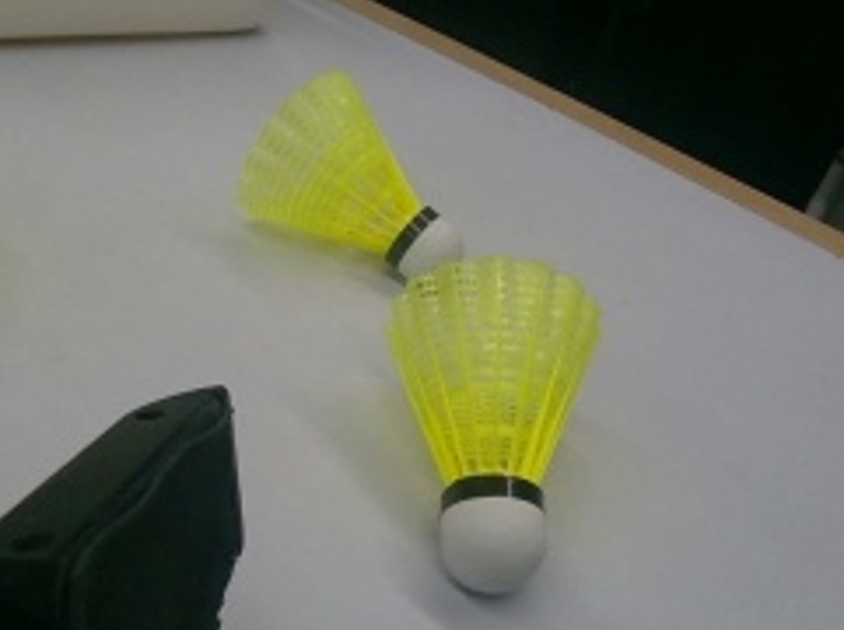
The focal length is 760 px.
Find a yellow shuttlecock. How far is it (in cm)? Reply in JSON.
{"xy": [495, 320], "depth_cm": 19.8}
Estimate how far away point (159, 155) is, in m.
0.32
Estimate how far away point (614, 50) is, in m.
1.58
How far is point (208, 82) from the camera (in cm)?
38.9
